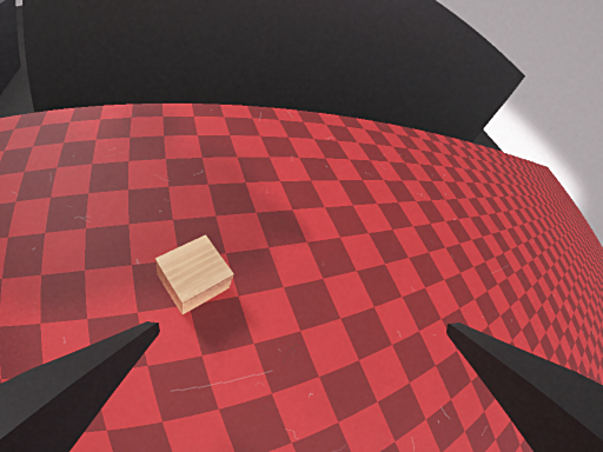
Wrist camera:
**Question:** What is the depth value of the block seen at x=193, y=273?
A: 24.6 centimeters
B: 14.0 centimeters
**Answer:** B

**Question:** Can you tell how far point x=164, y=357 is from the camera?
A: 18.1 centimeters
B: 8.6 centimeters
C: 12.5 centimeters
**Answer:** C

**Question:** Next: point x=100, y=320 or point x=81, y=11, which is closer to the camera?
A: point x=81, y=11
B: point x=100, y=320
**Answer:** B

